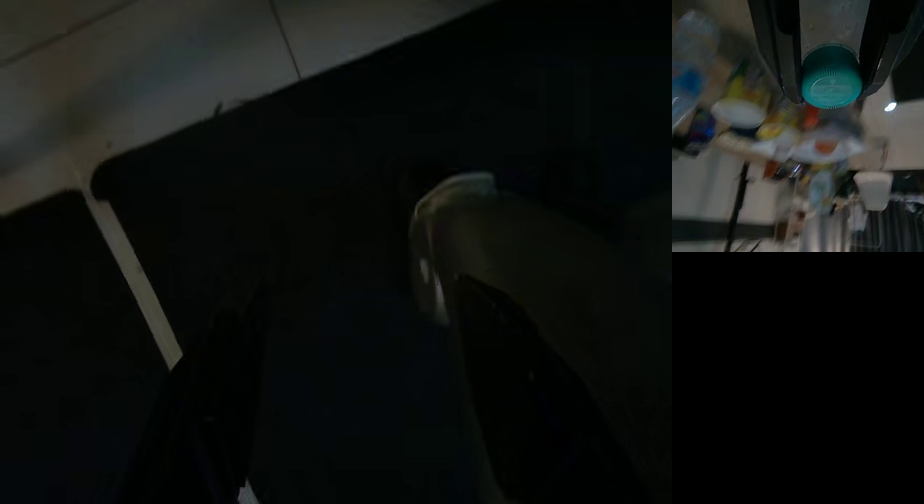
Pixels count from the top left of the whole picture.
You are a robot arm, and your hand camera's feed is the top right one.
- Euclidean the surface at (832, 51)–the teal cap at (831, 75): 1 centimeter
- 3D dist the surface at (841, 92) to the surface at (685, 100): 24 centimeters
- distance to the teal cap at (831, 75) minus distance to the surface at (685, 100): -18 centimeters
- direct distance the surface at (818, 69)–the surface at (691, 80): 24 centimeters
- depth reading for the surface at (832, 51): 8 centimeters
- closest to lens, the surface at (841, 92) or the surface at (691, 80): The surface at (841, 92)
